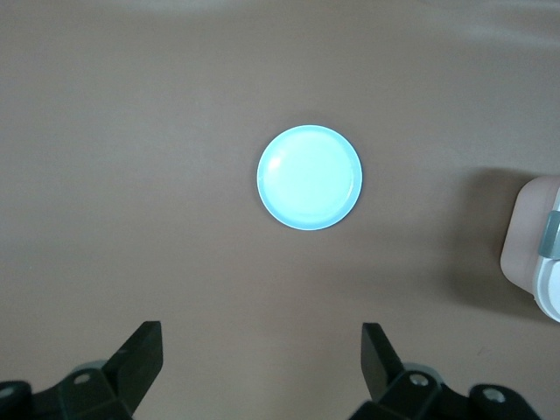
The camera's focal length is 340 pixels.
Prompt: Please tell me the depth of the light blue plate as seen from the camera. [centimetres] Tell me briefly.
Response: 61.2 centimetres.

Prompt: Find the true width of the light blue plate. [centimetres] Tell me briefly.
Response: 18.5 centimetres

